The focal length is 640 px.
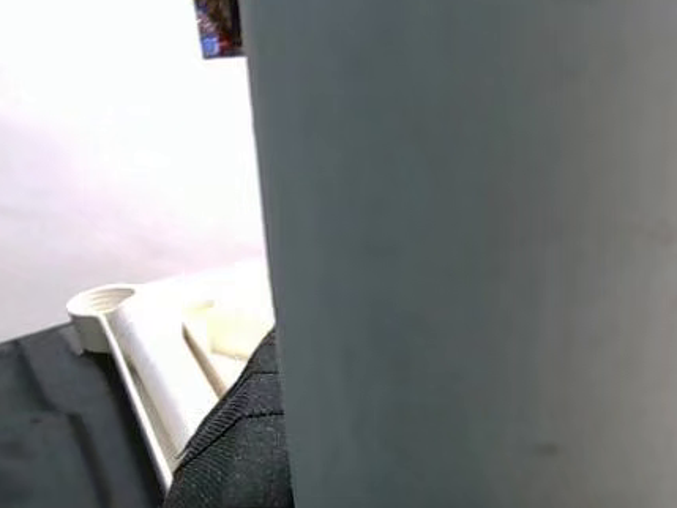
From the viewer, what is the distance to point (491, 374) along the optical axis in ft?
0.157

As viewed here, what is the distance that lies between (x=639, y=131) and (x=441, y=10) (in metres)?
0.016

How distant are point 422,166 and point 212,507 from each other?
4.0 cm

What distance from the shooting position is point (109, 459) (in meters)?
0.362

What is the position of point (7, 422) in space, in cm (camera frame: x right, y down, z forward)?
(-20.2, 10.3, 40.4)

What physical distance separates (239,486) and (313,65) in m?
0.041

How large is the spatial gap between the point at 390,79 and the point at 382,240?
0.012 metres

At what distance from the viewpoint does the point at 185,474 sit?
0.221 feet

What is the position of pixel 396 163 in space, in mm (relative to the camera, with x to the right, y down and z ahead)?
(4, -6, 45)

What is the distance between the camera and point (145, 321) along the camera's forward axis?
421 millimetres

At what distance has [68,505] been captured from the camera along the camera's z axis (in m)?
0.331

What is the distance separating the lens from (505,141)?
1.67 inches

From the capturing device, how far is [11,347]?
495 millimetres

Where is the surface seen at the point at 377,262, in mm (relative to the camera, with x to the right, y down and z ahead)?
(3, 1, 48)

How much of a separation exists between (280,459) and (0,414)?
0.412 m

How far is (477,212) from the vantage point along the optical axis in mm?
44

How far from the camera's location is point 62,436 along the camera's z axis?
1.264 ft
